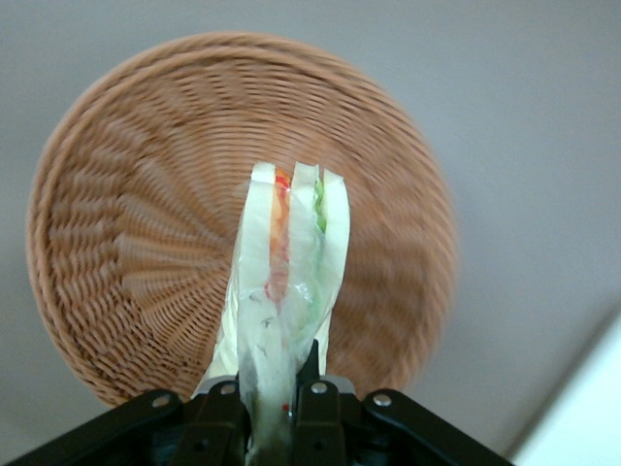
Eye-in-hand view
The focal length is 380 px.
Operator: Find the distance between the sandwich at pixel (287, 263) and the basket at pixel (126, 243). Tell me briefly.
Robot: Approximately 21.5 cm.
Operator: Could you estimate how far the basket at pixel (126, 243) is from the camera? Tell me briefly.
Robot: The basket at pixel (126, 243) sits about 30.5 cm away.
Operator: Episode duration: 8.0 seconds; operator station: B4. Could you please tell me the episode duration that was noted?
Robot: The episode duration noted is 8.0 seconds.
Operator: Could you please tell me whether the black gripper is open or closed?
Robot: The gripper is closed around the item it is holding.
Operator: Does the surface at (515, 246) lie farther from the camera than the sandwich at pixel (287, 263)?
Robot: yes
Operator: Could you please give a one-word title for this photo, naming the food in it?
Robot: Sandwich
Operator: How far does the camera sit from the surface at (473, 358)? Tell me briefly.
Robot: Approximately 31.3 cm.
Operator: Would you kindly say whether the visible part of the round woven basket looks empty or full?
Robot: The visible part of the basket looks empty.
